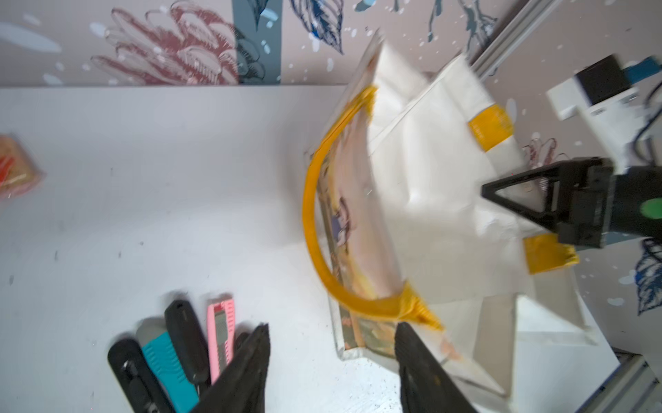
Prompt: After a 0.3 metres push forward along its pointing axis, is the end effector still shy of the pouch seen at 430,178?
Response: No.

Prompt: Are you pointing at the pouch seen at 430,178 closely enough that the miss is under 0.05 metres?
Response: No.

